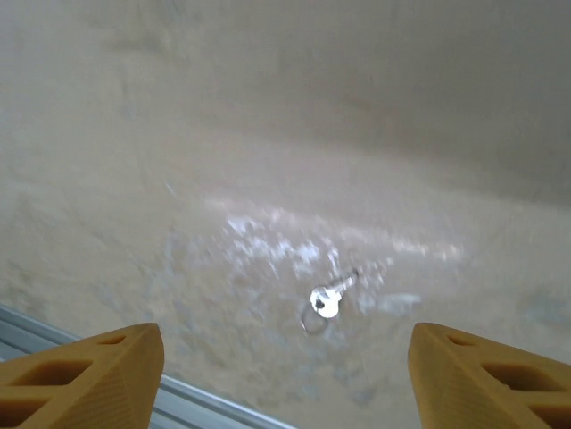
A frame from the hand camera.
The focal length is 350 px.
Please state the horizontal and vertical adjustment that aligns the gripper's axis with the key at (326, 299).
right: 2.0 cm, then down: 4.5 cm
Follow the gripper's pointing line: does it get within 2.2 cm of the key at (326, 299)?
nope
